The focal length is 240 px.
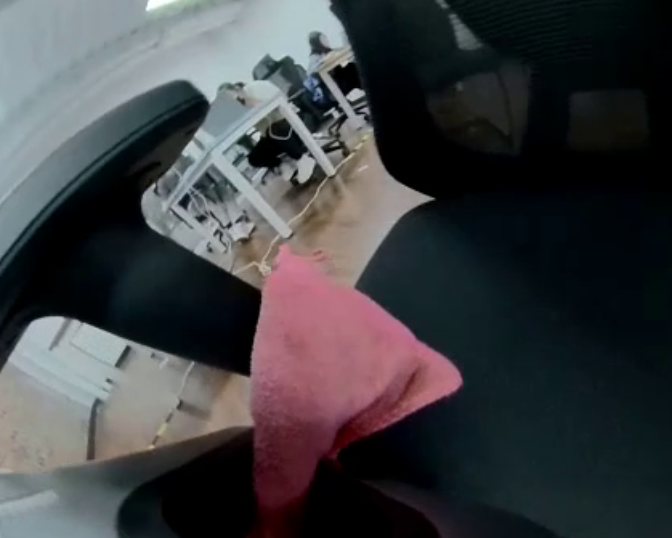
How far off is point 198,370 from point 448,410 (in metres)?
1.434

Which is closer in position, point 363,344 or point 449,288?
point 363,344

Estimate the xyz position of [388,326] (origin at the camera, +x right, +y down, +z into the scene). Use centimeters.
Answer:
(2.4, 2.5, 10.6)

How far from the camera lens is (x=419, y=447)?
8.9 cm

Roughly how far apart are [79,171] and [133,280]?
53mm

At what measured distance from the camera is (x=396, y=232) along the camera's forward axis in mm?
223

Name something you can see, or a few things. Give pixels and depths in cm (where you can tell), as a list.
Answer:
- pink cloth [324, 376]: 8.9 cm
- dark seat [573, 376]

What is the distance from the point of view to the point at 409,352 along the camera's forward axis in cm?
10.4

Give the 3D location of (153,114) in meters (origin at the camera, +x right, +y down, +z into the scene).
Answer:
(-0.077, -0.075, 0.084)

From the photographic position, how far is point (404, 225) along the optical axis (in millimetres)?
224

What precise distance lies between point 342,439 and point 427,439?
0.129 ft

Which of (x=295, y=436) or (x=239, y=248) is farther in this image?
(x=239, y=248)

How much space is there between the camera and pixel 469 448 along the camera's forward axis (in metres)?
0.080

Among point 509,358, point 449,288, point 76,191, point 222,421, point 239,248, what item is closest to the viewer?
point 76,191

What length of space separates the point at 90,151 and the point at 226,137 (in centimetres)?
139.6

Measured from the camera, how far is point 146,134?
8.2cm

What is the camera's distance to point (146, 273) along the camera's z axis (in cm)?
8.9

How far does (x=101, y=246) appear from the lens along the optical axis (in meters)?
0.075
